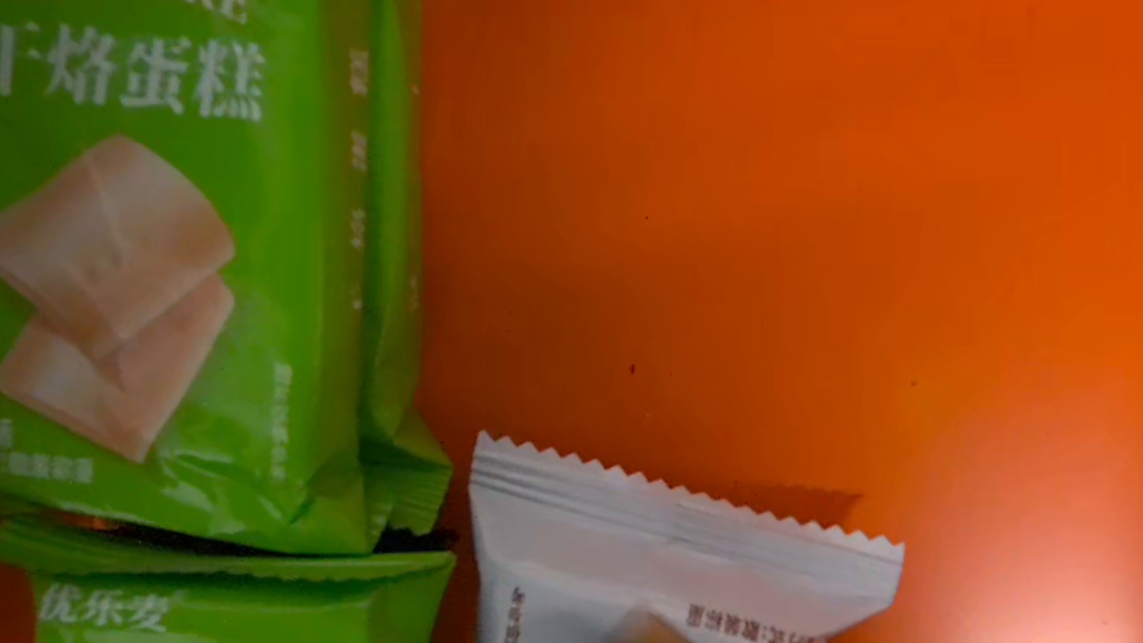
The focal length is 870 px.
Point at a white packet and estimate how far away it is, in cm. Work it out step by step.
Pixel: (655, 592)
Edge pixels: (474, 545), (825, 638)
Size in the image = √((825 − 474)² + (638 − 545)²) = 363 px
Actual size ≈ 4.6 cm
Depth = focal length × actual size / size in the image = 870 × 4.6 / 363 = 11.0 cm
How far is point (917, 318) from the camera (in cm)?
11.7
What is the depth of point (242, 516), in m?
0.098
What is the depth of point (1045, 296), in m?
0.115
